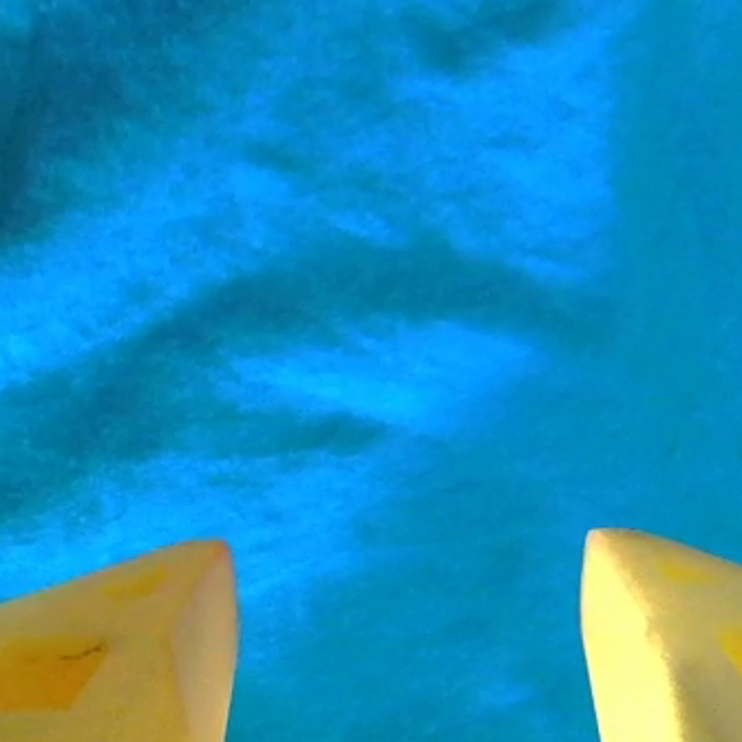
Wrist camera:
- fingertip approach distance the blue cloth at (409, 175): 7.9 cm
